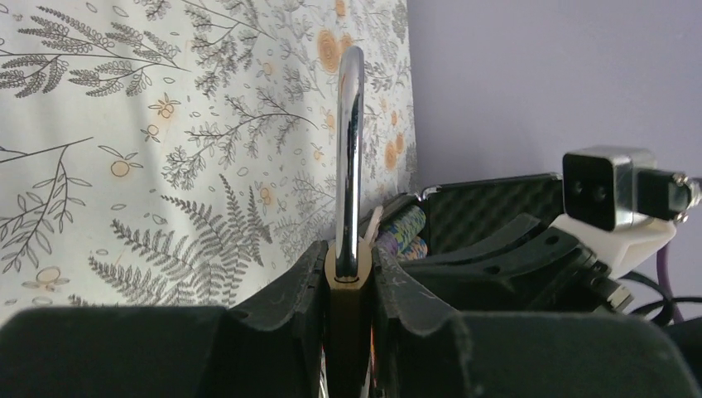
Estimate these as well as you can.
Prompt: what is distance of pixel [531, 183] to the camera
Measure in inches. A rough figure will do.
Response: 20

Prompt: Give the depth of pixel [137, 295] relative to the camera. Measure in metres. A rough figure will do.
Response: 0.19

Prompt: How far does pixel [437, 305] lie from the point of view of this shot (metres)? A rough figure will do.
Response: 0.08

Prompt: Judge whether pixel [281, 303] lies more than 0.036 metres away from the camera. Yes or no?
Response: yes

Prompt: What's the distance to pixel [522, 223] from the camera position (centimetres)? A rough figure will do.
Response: 21

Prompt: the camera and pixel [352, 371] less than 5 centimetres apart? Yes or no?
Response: no

